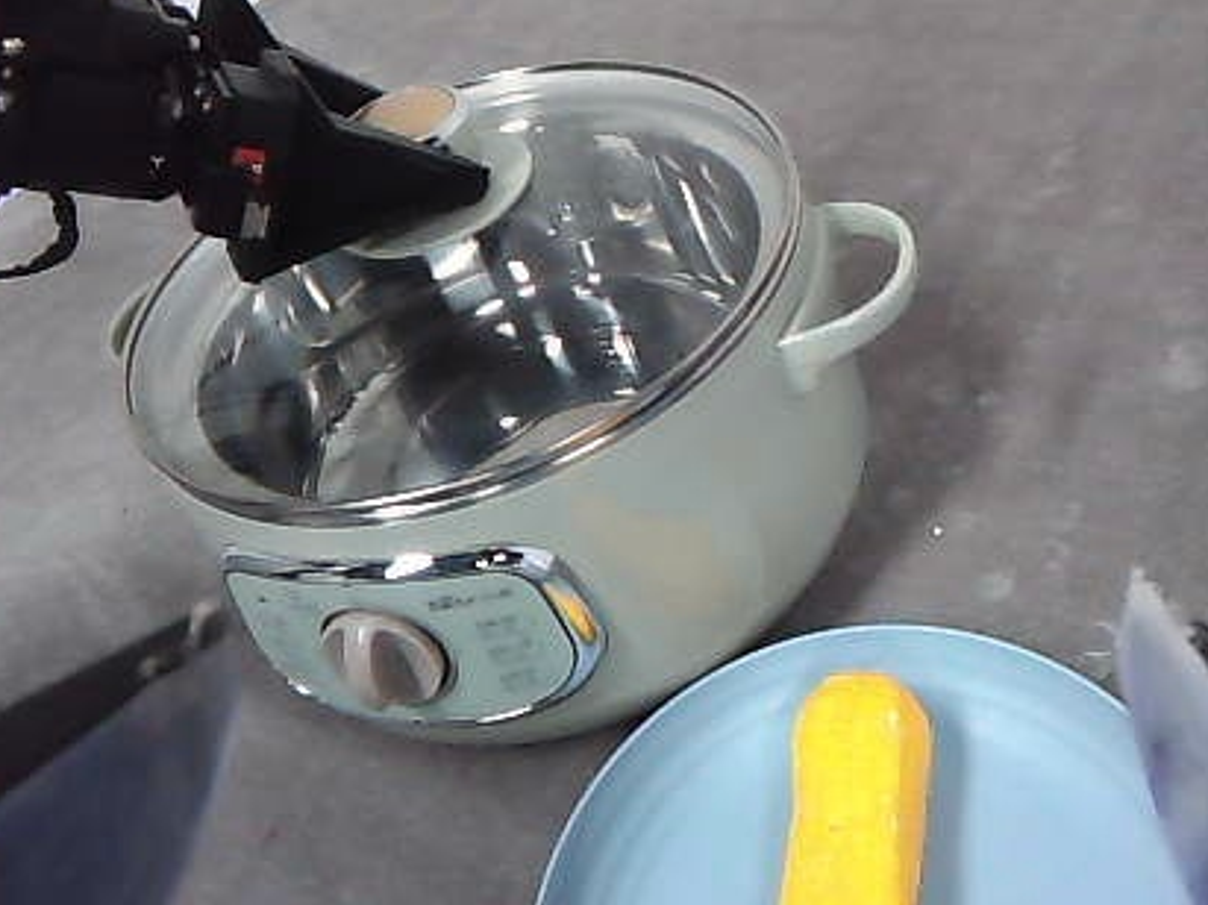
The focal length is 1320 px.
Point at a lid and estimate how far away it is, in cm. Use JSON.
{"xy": [418, 368], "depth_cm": 55.9}
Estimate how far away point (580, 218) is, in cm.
55.2
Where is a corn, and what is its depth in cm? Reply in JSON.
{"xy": [862, 730], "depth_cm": 39.2}
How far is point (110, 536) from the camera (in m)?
0.611
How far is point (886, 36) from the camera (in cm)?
76.0
